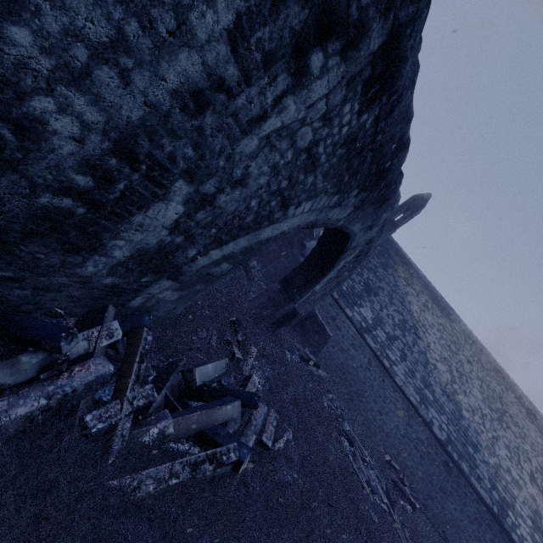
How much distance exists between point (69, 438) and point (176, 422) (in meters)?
1.07

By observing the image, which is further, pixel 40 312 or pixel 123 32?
pixel 40 312

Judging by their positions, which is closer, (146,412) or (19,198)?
(19,198)

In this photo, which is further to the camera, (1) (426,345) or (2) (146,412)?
(1) (426,345)

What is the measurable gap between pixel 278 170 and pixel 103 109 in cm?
157

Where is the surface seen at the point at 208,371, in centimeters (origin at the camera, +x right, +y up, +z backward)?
(-90, -143, -389)

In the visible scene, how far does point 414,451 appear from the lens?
12992mm

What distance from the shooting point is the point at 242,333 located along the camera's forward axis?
18.9 ft

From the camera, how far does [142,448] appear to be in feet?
8.38

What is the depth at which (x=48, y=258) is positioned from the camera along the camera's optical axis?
6.15 feet

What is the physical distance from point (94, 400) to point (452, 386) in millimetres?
17651

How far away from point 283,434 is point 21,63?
17.9ft

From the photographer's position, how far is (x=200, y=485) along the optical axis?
2.82 meters

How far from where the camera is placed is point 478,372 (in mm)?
16750

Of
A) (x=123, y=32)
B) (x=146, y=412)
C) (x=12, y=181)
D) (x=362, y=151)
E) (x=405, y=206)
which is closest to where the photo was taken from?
(x=123, y=32)

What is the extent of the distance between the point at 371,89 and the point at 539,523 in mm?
20395

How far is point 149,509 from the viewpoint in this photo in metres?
2.23

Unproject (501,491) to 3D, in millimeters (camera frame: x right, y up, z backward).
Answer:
(10718, -10244, -12633)

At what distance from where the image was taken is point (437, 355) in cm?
1572

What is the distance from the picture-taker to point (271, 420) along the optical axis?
4.78 metres

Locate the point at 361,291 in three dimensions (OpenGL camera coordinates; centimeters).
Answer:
(525, -116, -1577)

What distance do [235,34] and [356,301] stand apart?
1489 centimetres

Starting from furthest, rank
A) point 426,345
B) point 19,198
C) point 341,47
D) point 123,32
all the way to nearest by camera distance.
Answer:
point 426,345 → point 341,47 → point 19,198 → point 123,32
